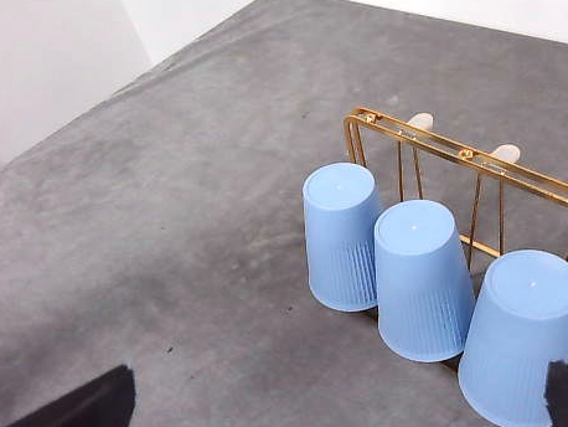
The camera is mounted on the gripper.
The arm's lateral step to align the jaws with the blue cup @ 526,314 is 0.108 metres right.
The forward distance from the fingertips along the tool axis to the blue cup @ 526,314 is 0.185 metres.
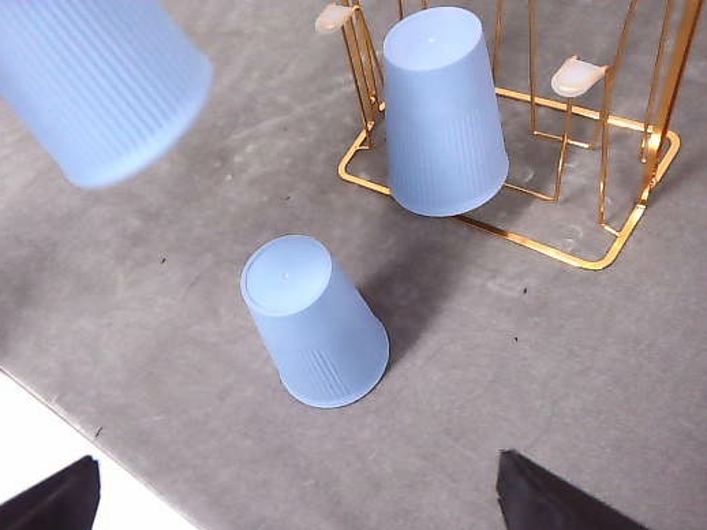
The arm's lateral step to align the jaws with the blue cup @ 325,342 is 0.016 metres right.
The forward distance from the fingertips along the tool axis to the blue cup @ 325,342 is 0.235 metres.
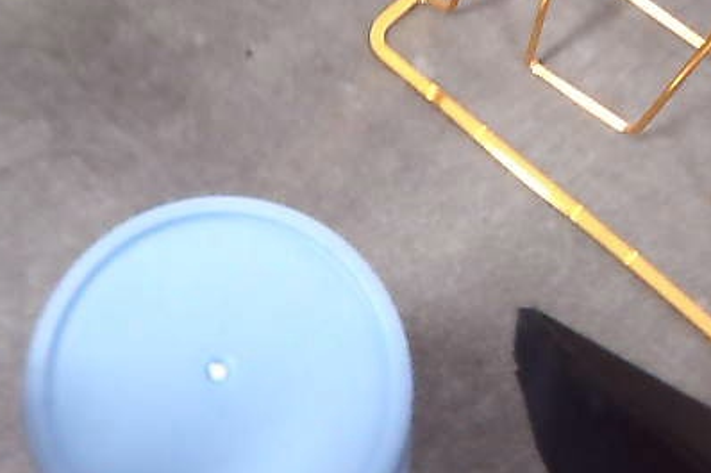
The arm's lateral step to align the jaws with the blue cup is 0.004 metres left.
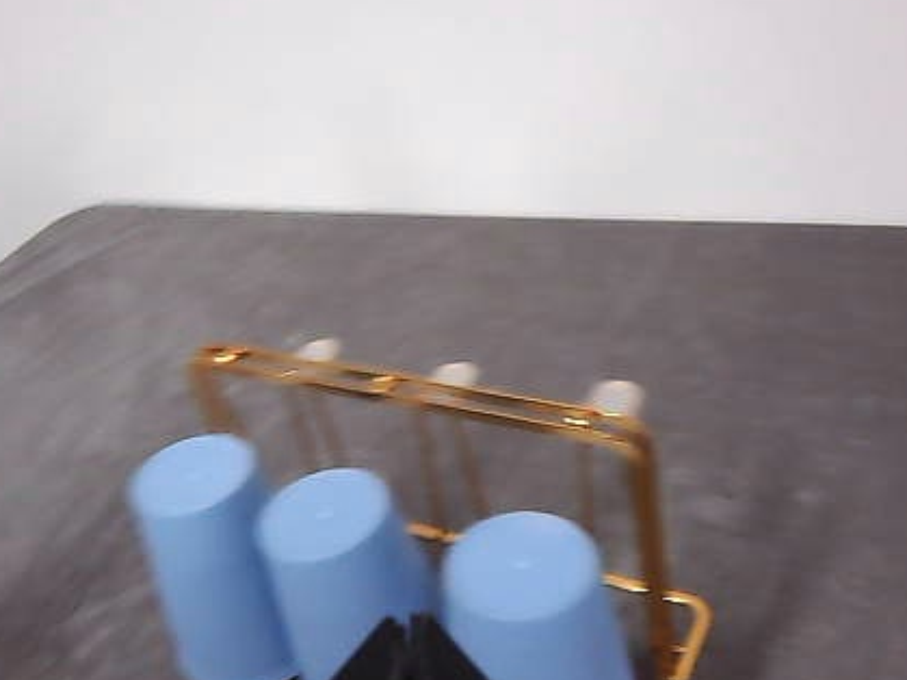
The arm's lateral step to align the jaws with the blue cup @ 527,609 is 0.043 metres right.
